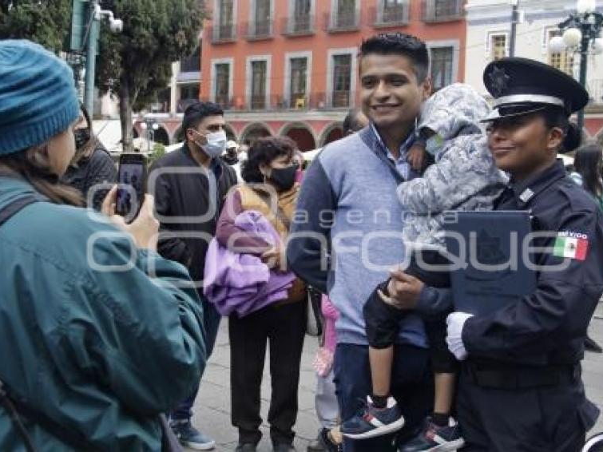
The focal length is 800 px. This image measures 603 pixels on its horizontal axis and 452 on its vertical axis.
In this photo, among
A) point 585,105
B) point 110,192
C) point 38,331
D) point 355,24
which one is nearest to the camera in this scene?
point 38,331

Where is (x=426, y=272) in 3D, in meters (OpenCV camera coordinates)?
(0.40, 0.15, 2.56)

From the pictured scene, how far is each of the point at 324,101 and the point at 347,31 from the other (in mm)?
3433

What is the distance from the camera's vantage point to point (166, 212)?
15.4 ft

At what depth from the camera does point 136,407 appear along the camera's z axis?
160 cm

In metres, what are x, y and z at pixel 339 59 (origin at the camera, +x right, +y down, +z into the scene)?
(1.83, -7.93, 38.01)

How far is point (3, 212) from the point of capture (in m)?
1.52

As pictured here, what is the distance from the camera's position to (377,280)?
2.74m

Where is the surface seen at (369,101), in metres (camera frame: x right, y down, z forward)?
(0.24, -0.45, 2.85)

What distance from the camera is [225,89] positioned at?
142 feet

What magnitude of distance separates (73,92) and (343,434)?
1.66 m

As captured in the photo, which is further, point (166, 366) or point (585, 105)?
point (585, 105)

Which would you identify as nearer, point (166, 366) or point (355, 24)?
point (166, 366)

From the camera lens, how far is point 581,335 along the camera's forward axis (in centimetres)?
231

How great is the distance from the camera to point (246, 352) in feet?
15.0

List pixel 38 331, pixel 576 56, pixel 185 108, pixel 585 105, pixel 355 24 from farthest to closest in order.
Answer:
pixel 355 24, pixel 576 56, pixel 185 108, pixel 585 105, pixel 38 331

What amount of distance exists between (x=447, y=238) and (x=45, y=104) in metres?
1.31

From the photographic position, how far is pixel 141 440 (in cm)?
161

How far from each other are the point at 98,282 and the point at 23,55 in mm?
492

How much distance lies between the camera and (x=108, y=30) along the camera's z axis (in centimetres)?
2391

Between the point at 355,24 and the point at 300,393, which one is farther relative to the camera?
the point at 355,24

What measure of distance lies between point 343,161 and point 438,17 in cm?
3303

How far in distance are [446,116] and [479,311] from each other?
693 millimetres
